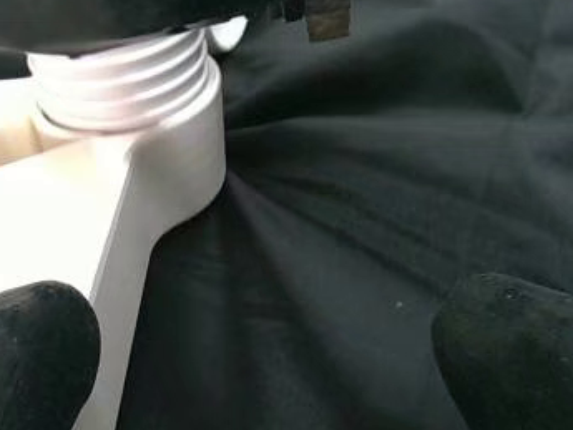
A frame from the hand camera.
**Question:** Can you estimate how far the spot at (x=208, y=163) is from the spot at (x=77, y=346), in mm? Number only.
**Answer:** 114

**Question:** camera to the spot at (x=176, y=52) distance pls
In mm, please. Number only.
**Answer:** 169

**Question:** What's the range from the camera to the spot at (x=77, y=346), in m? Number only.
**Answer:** 0.087

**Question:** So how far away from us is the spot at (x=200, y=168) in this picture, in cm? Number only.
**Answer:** 19.4

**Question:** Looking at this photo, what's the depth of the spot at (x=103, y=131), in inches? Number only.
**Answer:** 6.9

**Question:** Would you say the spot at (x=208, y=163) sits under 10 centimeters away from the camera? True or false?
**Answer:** False

